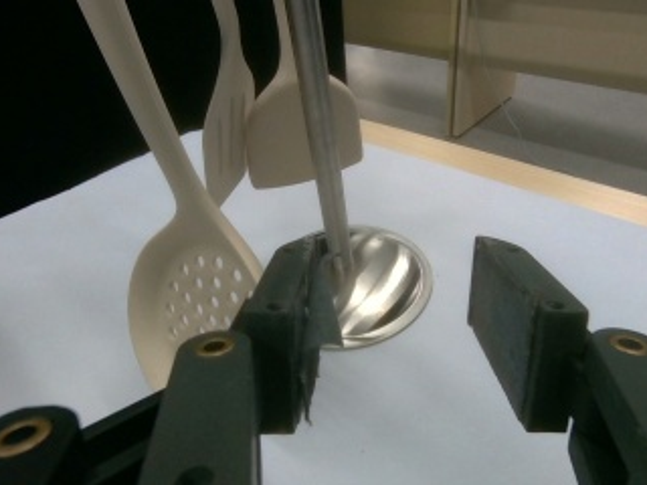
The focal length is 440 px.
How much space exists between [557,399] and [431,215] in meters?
0.38

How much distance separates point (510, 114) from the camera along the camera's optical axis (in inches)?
82.27

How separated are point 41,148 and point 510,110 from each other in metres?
2.06

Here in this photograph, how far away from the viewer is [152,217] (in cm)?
48.8

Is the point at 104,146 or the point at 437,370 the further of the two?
the point at 104,146

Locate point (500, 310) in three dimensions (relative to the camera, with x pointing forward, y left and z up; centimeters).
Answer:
(8.3, -3.5, -1.3)

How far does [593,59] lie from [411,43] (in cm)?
67.9

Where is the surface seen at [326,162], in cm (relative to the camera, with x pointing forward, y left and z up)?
(30.2, -0.3, 5.5)

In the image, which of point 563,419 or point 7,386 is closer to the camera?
point 563,419

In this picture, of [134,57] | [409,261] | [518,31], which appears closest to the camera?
[134,57]

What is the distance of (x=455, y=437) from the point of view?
0.867 ft

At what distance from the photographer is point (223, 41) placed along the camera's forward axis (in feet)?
0.87

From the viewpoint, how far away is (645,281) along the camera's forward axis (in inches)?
13.31

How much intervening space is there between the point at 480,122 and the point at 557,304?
7.203 ft

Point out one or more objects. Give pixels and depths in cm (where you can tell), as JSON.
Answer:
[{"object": "slotted turner", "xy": [227, 122], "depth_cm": 29.7}, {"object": "spatula", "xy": [298, 130]}]

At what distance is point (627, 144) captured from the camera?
175.2 cm

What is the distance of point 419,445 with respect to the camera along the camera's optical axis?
10.40 inches

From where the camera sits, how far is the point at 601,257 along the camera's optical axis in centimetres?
36.4
